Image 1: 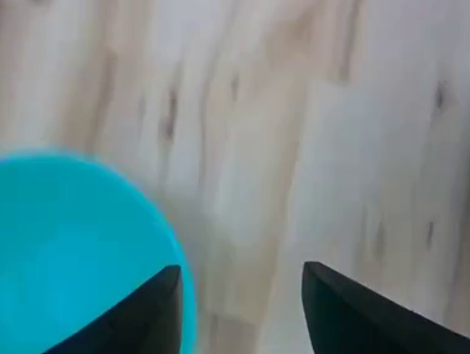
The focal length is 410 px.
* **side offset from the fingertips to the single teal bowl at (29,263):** Left: 10.9 centimetres
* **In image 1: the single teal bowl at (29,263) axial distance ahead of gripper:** 11.0 centimetres
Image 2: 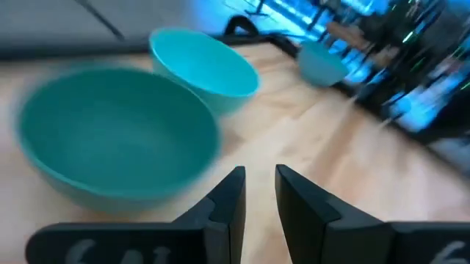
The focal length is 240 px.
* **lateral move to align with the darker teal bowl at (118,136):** Left: 13.5 centimetres
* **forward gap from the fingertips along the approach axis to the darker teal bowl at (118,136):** 13.4 centimetres
